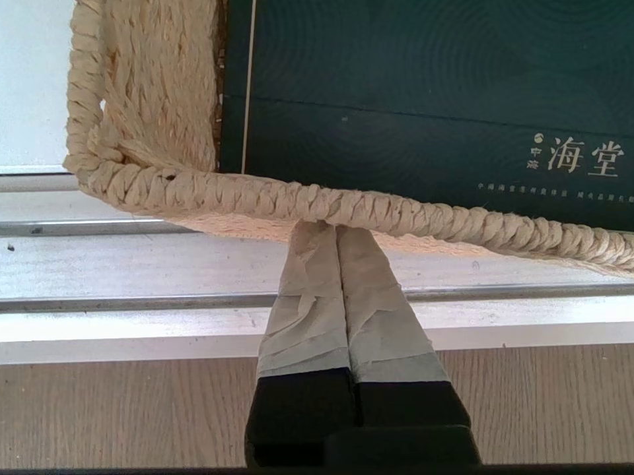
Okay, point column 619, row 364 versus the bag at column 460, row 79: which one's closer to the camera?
The bag at column 460, row 79.
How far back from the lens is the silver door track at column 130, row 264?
~21.4 centimetres.
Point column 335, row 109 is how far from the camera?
~20.9 centimetres.
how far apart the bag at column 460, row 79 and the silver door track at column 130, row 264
~18.8 centimetres.
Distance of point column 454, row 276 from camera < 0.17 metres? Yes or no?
No.
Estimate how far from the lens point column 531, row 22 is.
~21.1 centimetres.
